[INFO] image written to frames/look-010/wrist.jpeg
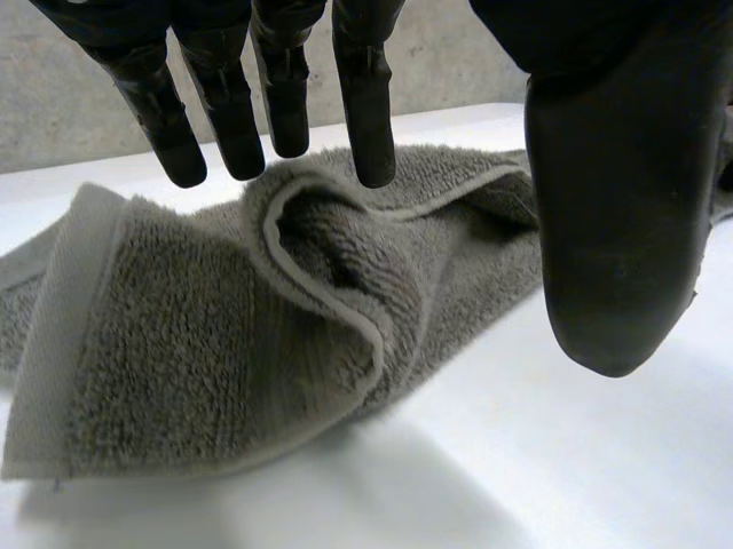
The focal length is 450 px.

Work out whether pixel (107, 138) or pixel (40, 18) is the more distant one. pixel (107, 138)
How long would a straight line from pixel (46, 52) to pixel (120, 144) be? 12.3 centimetres
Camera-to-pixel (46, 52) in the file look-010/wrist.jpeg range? 51.8 centimetres
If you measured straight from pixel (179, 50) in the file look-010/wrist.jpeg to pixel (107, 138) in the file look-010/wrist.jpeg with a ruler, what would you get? 15.1 centimetres
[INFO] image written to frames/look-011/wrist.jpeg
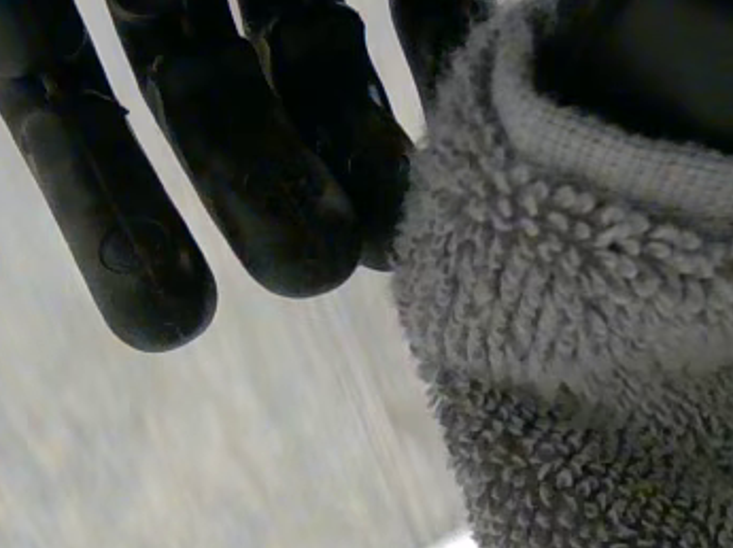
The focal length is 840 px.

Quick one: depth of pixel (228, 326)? 62.7 centimetres
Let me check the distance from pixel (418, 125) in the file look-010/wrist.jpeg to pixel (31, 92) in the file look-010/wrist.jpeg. 53.9 centimetres
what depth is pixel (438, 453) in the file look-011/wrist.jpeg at 68.5 centimetres
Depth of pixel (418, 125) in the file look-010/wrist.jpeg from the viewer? 76.2 centimetres
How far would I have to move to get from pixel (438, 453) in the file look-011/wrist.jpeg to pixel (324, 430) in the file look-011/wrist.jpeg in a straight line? 10.4 centimetres
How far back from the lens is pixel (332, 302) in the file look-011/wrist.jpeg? 66.2 centimetres
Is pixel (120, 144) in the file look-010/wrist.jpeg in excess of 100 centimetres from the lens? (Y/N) N
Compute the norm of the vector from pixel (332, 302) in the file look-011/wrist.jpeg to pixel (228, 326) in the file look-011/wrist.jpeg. 8.5 centimetres
